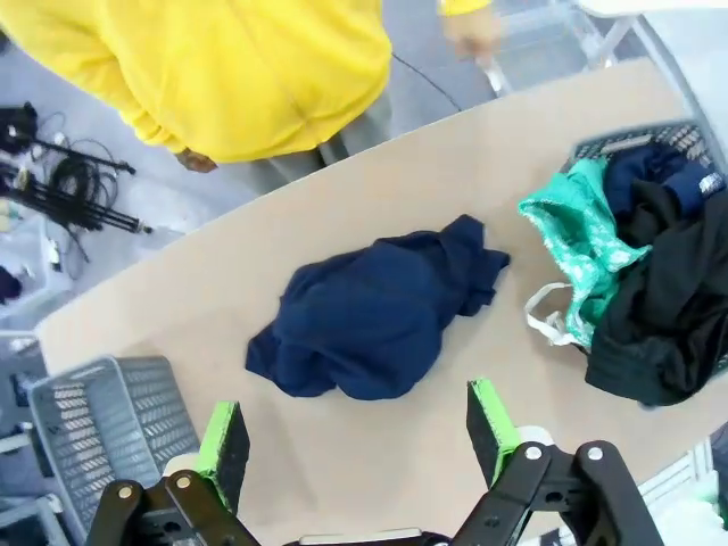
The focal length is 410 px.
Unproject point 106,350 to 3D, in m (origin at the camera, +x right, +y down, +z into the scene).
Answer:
(-0.421, 0.121, 0.574)

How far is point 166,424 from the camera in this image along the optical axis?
482mm

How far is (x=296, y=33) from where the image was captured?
1.424 ft

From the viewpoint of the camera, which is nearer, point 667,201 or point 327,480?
point 667,201

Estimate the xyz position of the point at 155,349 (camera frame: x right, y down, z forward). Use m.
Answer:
(-0.315, 0.110, 0.561)

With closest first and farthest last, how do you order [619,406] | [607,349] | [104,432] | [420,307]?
[607,349], [420,307], [619,406], [104,432]

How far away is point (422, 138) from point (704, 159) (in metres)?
0.383

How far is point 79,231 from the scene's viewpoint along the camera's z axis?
159.6 centimetres

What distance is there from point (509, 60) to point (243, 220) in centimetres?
136.0

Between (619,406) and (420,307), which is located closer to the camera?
(420,307)

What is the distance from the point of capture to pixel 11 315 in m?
1.654

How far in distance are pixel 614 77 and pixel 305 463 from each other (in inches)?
28.83

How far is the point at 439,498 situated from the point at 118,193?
173.6 cm

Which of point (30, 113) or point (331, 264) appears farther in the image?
point (30, 113)

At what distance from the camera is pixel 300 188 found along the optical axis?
545 mm

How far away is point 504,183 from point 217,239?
40.1cm

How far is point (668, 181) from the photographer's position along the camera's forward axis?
319 mm

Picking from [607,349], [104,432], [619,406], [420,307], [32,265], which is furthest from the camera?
[32,265]

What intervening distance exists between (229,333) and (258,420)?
12.7cm

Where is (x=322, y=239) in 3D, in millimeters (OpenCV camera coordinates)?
(-54, -49, 537)

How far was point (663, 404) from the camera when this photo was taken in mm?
320

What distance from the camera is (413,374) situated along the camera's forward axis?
1.464ft

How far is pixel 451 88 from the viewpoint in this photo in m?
1.426
